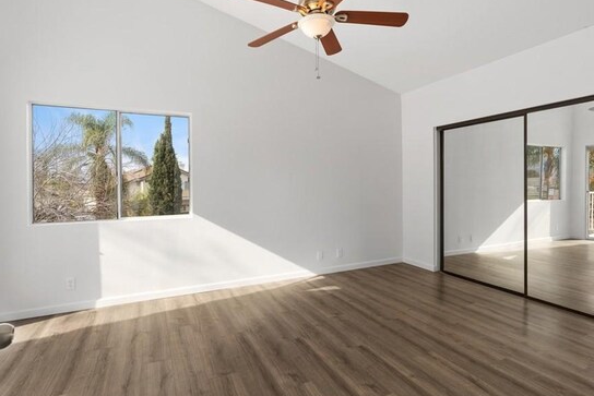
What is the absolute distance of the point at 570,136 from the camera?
3.40 m

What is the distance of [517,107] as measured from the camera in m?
3.67

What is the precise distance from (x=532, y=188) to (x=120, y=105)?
15.6ft

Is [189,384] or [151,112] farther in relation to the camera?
[151,112]

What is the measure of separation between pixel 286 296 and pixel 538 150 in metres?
3.29

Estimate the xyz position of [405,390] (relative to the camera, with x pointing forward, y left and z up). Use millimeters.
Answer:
(2204, -704, -1241)

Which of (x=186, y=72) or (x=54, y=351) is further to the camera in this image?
(x=186, y=72)

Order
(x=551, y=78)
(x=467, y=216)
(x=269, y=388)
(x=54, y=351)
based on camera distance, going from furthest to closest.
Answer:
(x=467, y=216) → (x=551, y=78) → (x=54, y=351) → (x=269, y=388)

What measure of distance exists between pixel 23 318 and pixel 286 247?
2910 millimetres

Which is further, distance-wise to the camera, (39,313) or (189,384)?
(39,313)

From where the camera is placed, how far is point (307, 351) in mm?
2692

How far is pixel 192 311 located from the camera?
3.53 meters

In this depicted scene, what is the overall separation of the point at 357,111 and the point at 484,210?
224 centimetres

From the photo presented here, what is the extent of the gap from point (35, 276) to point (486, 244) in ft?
17.6

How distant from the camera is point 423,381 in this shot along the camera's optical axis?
7.50 feet

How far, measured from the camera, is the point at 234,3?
3.90 m

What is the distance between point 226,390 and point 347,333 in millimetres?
1191

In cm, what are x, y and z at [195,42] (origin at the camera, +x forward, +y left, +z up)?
(398, 124, 192)

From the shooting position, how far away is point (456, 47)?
148 inches

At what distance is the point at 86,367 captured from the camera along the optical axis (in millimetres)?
2517

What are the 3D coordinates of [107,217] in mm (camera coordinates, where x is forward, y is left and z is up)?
(3771, 2150, -217)

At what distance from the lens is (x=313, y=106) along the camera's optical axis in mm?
4657

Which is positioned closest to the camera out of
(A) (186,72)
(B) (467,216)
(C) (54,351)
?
(C) (54,351)
